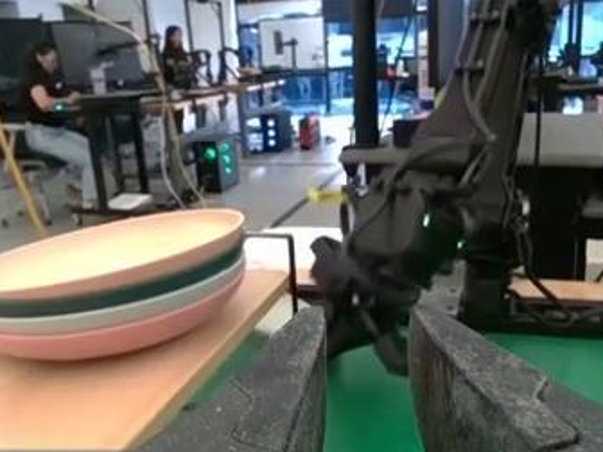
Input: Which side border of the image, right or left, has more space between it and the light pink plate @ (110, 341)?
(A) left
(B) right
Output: (B) right
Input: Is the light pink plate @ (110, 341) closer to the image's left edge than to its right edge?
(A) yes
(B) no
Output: (A) yes
